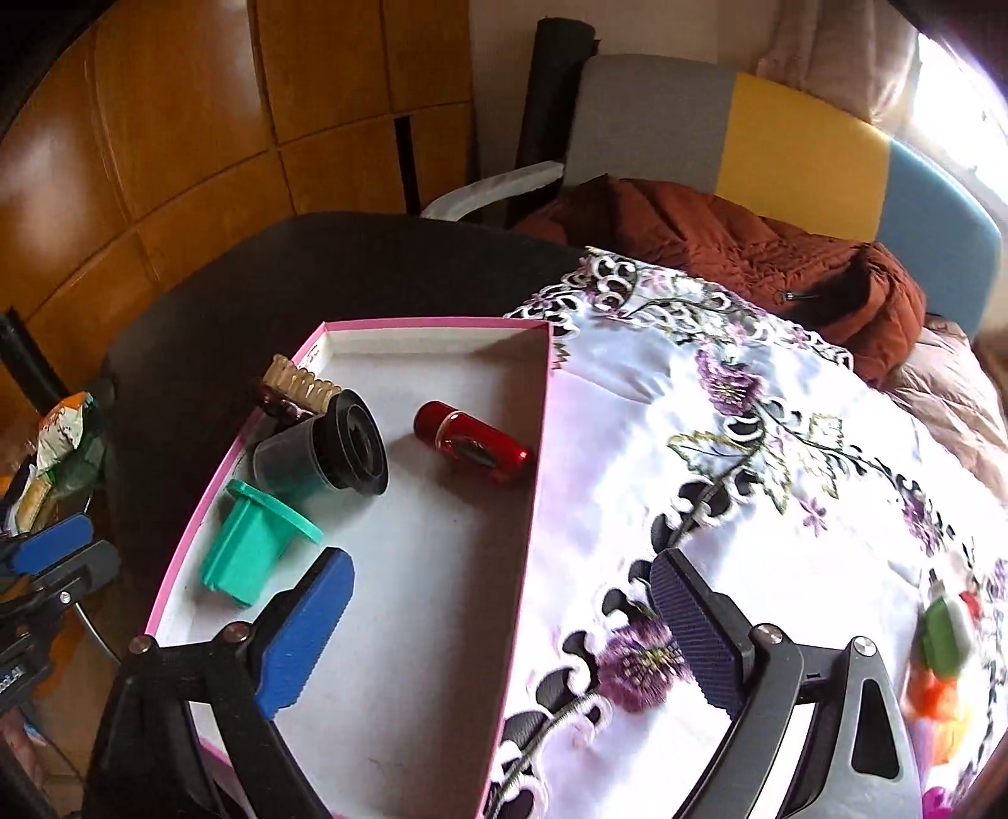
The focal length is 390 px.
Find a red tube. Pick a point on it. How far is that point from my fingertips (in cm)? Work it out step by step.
Where the fingertips would meet: at (504, 547), depth ~ 12.9 cm
Red tube: at (473, 441), depth ~ 20.0 cm
Forward = object depth - fingertip depth = 20.0 - 12.9 = 7.1 cm
Right of the fingertips ~ -1.6 cm
Down from the fingertips ~ -3.6 cm
Total distance = sqrt(forward**2 + right**2 + down**2) = sqrt(7.1**2 + (-1.6)**2 + (-3.6)**2) = 8.1 cm
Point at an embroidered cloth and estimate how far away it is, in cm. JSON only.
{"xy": [724, 441], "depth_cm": 22.8}
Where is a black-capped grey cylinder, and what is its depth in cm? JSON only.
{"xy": [333, 456], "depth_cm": 17.3}
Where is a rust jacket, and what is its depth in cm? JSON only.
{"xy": [756, 251], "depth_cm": 48.2}
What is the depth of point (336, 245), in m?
0.470
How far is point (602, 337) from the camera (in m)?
0.289
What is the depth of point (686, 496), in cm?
20.7
